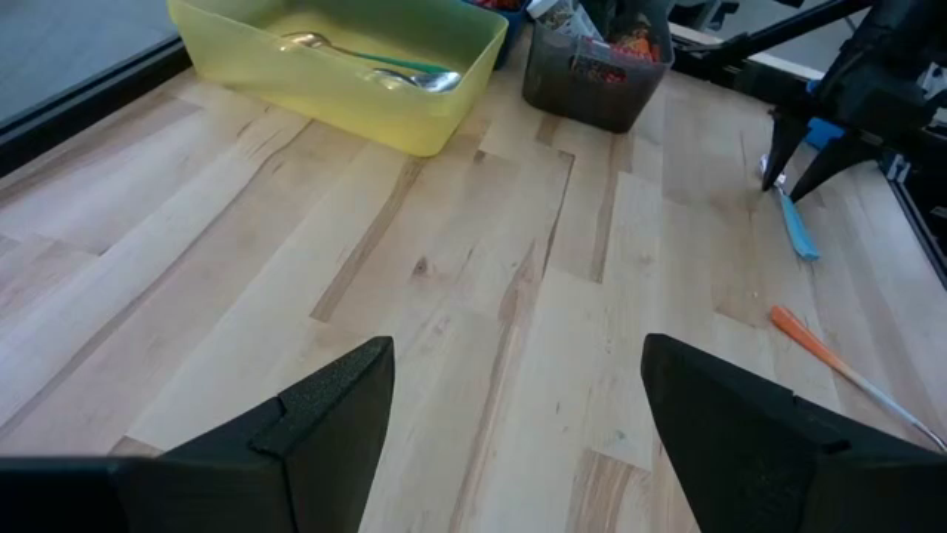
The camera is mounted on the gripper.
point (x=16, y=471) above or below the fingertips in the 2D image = below
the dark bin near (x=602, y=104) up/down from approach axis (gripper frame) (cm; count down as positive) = -4.9
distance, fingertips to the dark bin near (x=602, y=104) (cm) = 43.2
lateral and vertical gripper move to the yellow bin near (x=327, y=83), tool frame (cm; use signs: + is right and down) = -13.2, -6.6
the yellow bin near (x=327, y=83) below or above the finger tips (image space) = above
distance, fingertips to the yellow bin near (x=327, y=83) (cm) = 34.8
